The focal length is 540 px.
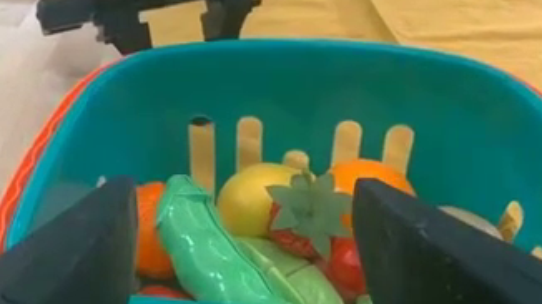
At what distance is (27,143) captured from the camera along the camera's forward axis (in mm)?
354

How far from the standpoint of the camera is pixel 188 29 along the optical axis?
1.595 ft

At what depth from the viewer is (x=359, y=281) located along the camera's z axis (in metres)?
0.244

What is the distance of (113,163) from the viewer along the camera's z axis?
26.9 centimetres

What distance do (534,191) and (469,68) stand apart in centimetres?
6.2

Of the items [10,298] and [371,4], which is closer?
[10,298]

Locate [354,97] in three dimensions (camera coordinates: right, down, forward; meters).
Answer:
(0.041, -0.028, 0.285)

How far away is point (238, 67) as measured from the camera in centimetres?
27.5

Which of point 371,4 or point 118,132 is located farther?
point 371,4

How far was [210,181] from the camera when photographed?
1.000 feet

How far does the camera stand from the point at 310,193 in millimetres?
256

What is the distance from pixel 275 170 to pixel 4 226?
0.442 feet

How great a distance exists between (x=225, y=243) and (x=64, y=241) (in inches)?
6.00

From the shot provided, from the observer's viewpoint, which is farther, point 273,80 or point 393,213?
point 273,80

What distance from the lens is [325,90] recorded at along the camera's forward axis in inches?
11.14

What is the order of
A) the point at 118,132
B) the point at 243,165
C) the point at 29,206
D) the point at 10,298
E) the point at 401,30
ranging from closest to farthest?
1. the point at 10,298
2. the point at 29,206
3. the point at 118,132
4. the point at 243,165
5. the point at 401,30

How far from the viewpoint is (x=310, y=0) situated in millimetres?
537

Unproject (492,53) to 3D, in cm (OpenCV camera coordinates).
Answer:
(18.1, -8.2, 47.6)

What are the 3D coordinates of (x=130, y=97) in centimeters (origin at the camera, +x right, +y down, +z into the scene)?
(-7.2, -2.8, 26.9)

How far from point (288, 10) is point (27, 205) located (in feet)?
1.243

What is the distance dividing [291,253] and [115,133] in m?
0.103

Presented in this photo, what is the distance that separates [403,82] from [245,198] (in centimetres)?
9.7

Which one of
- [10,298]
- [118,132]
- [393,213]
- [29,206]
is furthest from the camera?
[118,132]
